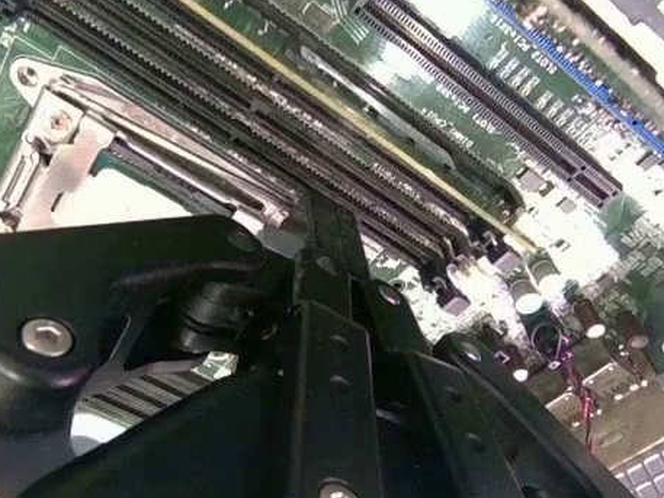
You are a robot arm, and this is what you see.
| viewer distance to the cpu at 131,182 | 0.16 m |
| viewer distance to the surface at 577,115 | 0.16 m |
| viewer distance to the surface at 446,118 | 0.16 m |
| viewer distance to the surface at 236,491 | 0.07 m |
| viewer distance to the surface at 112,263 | 0.09 m |
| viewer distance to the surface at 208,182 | 0.17 m |
